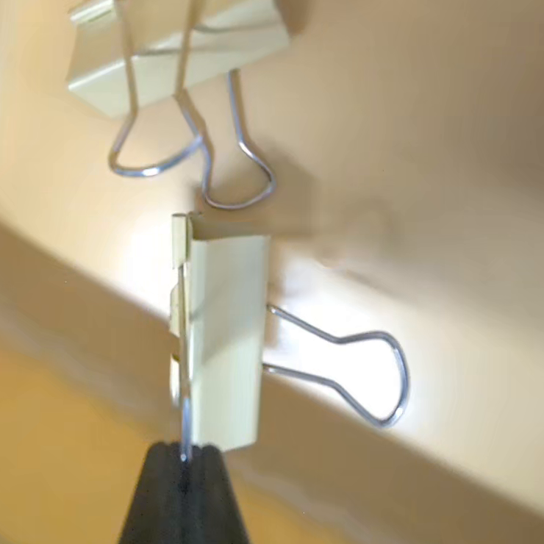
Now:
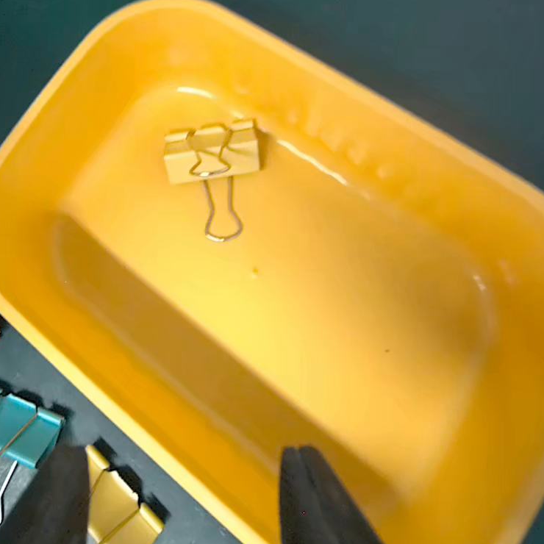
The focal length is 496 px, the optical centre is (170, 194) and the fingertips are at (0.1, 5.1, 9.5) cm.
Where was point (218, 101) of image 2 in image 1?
out of view
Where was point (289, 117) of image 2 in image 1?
out of view
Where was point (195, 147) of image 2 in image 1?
[129, 39]
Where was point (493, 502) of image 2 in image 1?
out of view
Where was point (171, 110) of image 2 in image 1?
out of view
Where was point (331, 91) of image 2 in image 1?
out of view
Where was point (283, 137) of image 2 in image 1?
out of view
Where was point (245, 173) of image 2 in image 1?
[261, 58]
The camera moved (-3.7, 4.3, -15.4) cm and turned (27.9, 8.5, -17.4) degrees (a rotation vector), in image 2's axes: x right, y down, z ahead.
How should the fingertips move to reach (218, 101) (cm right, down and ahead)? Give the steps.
In image 1: out of view, so can't triangulate
Depth by eye: about 28.8 cm
Right of the camera: about 2.8 cm
Down from the camera: about -5.0 cm
Offset = (right, down, depth) - fingertips = (2.8, -5.0, 28.8) - (0.1, 5.1, 9.5) = (2.7, -10.1, 19.3) cm
Between the fingers? no
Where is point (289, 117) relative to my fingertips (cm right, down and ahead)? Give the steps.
In image 1: out of view, so can't triangulate
Depth by eye: about 25.8 cm
Right of the camera: about 6.2 cm
Down from the camera: about -3.7 cm
Offset = (right, down, depth) - fingertips = (6.2, -3.7, 25.8) - (0.1, 5.1, 9.5) = (6.1, -8.8, 16.3) cm
Between the fingers? no
